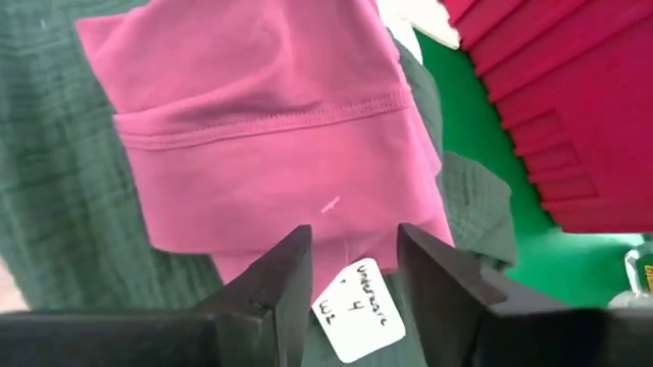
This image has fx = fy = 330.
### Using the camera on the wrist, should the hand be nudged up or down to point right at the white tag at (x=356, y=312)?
For pointing at the white tag at (x=356, y=312), the required shift in the wrist image is down.

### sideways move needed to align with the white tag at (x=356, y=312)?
The left-right offset of the white tag at (x=356, y=312) with respect to the end effector is 0.005 m to the right.

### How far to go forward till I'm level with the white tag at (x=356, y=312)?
In the gripper's forward direction, the gap from the tips to the white tag at (x=356, y=312) measures 0.028 m.

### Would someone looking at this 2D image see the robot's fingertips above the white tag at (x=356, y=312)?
Yes.

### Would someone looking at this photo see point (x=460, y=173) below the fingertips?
No.

